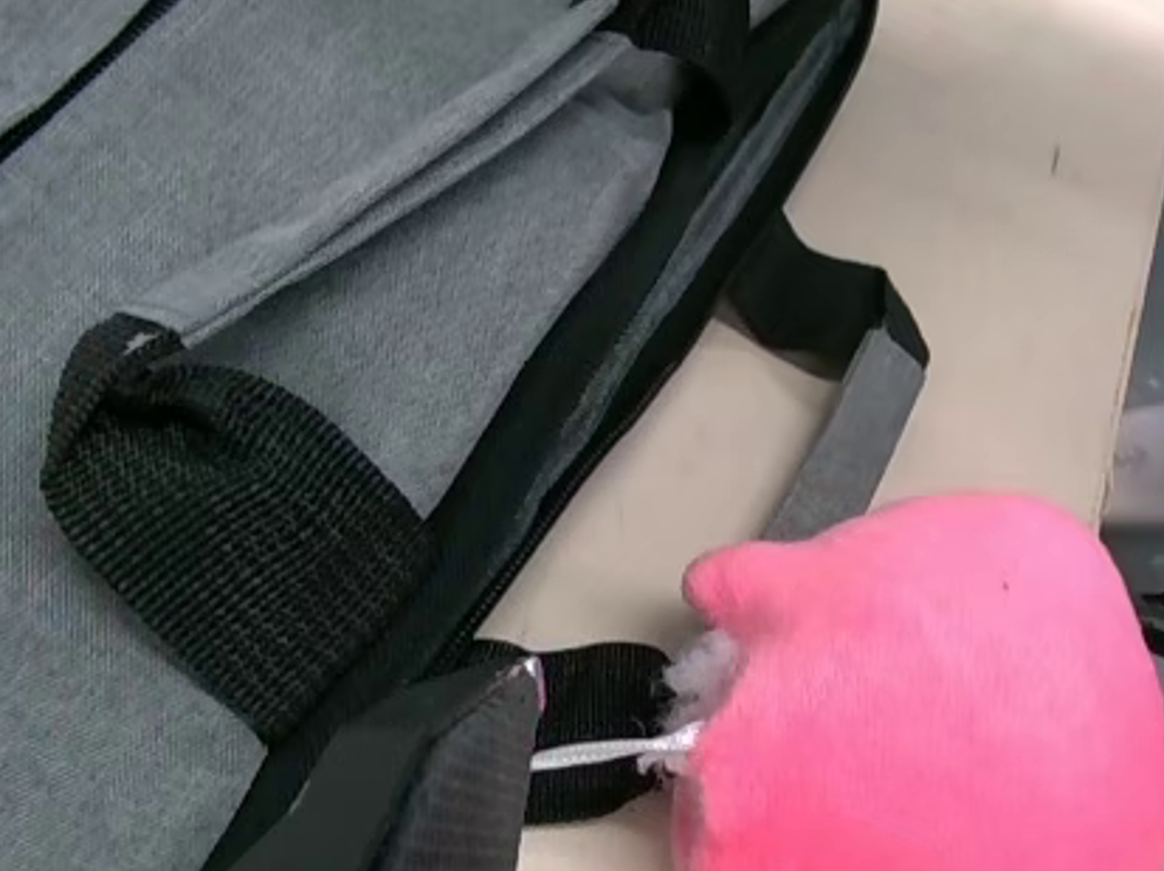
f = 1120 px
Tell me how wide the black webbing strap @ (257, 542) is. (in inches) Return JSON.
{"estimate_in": 1.4}

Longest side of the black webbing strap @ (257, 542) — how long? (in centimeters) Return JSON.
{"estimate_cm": 5.7}

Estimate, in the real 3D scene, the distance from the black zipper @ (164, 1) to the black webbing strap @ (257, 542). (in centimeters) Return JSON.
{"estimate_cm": 11.3}

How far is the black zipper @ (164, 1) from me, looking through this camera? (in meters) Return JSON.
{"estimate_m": 0.197}

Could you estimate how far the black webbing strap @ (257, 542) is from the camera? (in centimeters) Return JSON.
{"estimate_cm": 15.6}

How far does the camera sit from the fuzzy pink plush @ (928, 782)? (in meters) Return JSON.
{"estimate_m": 0.144}

